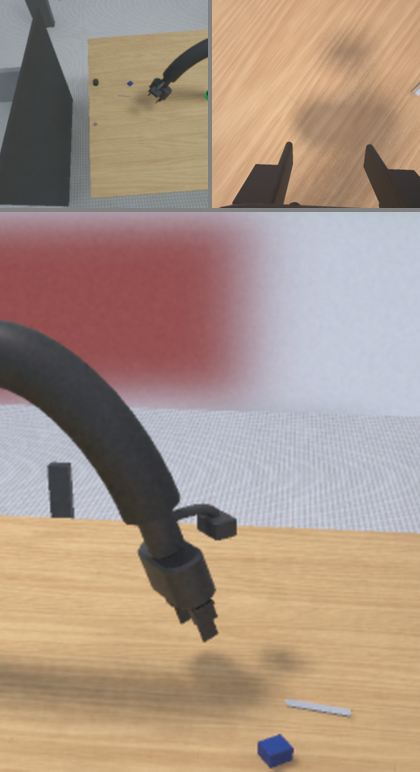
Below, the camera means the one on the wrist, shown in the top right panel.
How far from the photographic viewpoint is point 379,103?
18.1cm

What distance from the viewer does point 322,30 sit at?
0.578 feet

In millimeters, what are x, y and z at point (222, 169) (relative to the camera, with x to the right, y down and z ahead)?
(-108, 75, 162)

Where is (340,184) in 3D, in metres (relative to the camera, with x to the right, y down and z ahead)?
(0.029, 0.097, 0.175)

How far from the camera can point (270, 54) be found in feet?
0.557

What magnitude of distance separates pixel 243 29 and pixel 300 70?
0.271 ft

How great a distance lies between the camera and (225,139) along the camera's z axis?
0.535 ft

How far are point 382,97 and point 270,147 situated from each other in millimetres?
150

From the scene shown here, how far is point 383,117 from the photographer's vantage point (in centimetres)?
18.1

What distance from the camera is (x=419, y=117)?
0.610 feet

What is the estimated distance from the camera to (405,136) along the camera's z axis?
184mm

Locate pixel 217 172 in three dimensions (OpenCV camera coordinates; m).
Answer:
(-0.114, 0.080, 0.161)

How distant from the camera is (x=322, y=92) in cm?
17.5

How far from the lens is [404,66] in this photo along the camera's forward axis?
18.5cm
